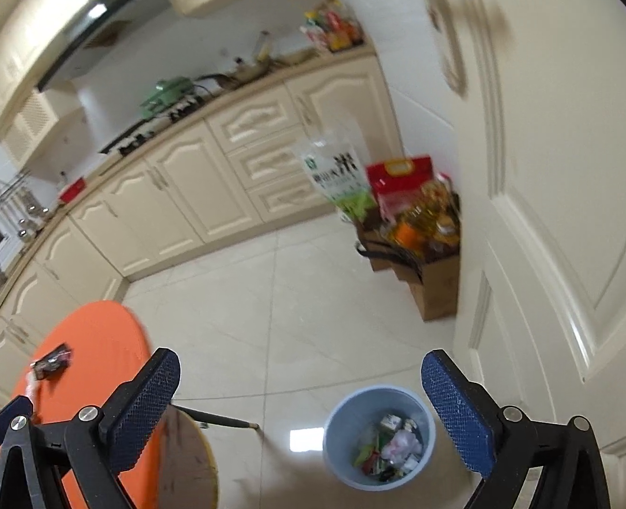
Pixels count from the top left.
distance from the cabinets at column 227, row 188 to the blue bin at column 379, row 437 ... 132.0 centimeters.
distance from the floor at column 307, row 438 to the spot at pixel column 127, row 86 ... 224.0 centimeters.
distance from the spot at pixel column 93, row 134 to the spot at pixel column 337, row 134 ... 184.6 centimeters.
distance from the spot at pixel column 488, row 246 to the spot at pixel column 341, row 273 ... 91.3 centimeters.
